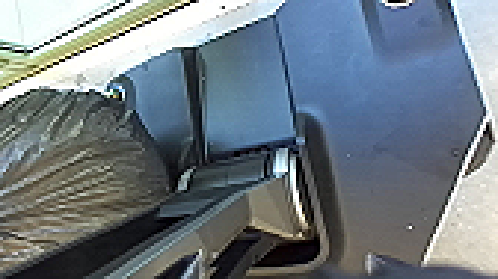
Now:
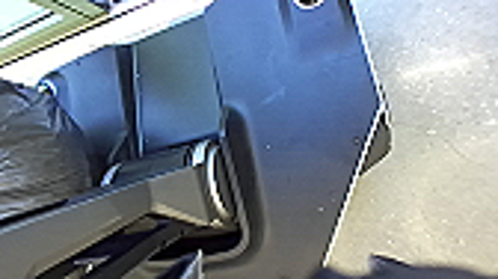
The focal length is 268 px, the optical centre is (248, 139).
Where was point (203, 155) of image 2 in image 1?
[285, 165]
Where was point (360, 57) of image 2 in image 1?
[462, 63]
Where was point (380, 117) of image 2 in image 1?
[485, 127]
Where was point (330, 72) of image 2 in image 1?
[423, 77]
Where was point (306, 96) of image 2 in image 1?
[394, 103]
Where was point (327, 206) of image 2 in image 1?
[417, 224]
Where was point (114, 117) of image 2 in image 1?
[179, 122]
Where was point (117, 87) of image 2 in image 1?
[183, 91]
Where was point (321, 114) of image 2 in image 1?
[411, 123]
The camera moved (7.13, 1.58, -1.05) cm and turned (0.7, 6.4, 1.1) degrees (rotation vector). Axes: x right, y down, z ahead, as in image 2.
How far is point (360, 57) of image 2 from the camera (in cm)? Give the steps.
Same point in image 1: (462, 63)
Lens distortion: small
With the camera's turn undone = (462, 63) rotated by (-0.7, -6.4, -1.1) degrees = (415, 69)
Disparity in x = 415 − 360 = 55 px
Pixels from centre = 415 − 248 = 167 px
Depth = (focal length × move right − pixels from centre × move ahead) ÷ disparity = (268 × 7.13 − 167 × (-1.05)) ÷ 55 = (1910.84 − (-175.35)) ÷ 55 = 2086.19 ÷ 55 = 37.9 cm
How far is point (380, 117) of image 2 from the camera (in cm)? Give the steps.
Same point in image 1: (485, 127)
Lens distortion: small
With the camera's turn undone = (485, 127) rotated by (-0.7, -6.4, -1.1) degrees = (436, 127)
Disparity in x = 436 − 380 = 56 px
Pixels from centre = 436 − 248 = 188 px
Depth = (focal length × move right − pixels from centre × move ahead) ÷ disparity = (268 × 7.13 − 188 × (-1.05)) ÷ 56 = (1910.84 − (-197.4)) ÷ 56 = 2108.24 ÷ 56 = 37.6 cm
